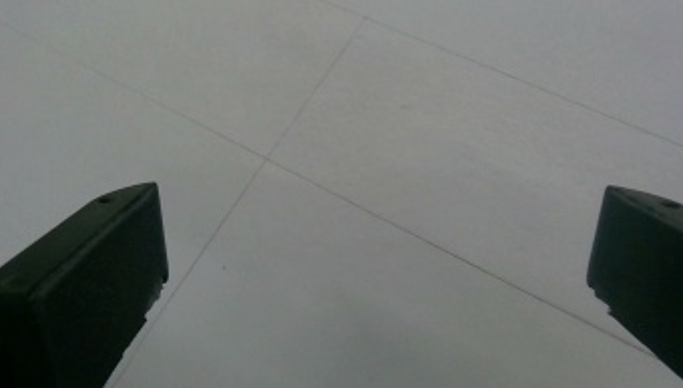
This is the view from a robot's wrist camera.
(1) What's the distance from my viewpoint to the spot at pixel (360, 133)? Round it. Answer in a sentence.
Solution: Relative to the camera, the spot at pixel (360, 133) sits at a depth of 0.20 metres.
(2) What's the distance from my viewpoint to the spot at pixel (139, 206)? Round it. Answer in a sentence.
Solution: Relative to the camera, the spot at pixel (139, 206) sits at a depth of 0.08 metres.
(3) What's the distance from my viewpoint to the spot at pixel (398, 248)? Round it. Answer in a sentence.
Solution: Relative to the camera, the spot at pixel (398, 248) sits at a depth of 0.18 metres.
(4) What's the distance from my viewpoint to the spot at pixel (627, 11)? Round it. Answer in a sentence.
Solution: Relative to the camera, the spot at pixel (627, 11) sits at a depth of 0.22 metres.
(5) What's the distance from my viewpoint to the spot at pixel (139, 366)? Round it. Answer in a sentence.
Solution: Relative to the camera, the spot at pixel (139, 366) sits at a depth of 0.16 metres.
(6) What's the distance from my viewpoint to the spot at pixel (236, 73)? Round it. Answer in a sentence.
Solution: Relative to the camera, the spot at pixel (236, 73) sits at a depth of 0.21 metres.
